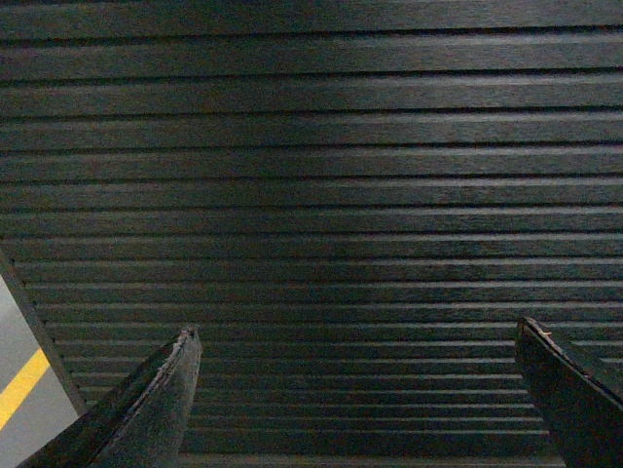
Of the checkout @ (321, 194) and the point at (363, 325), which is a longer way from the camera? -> The point at (363, 325) is the more distant one.
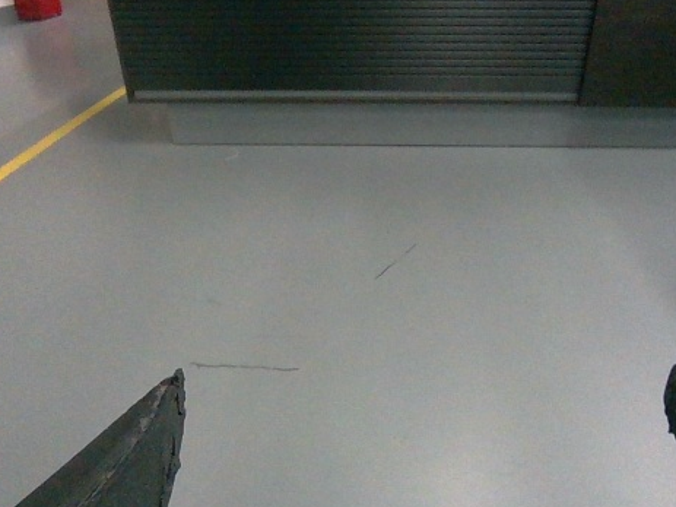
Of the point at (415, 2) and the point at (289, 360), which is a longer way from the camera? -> The point at (415, 2) is the more distant one.
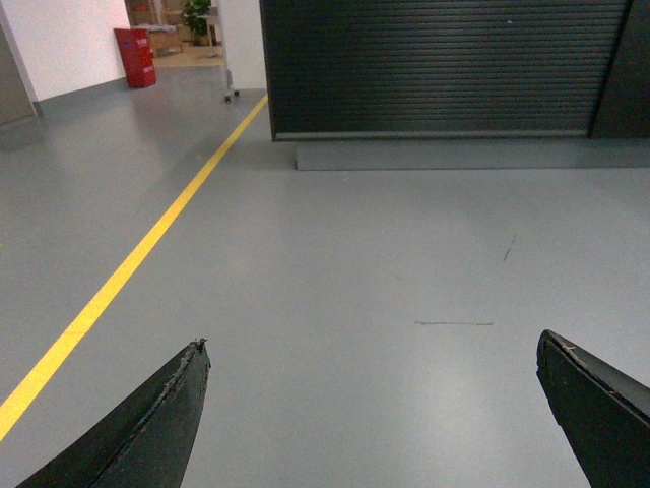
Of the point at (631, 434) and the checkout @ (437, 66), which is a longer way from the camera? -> The checkout @ (437, 66) is the more distant one.
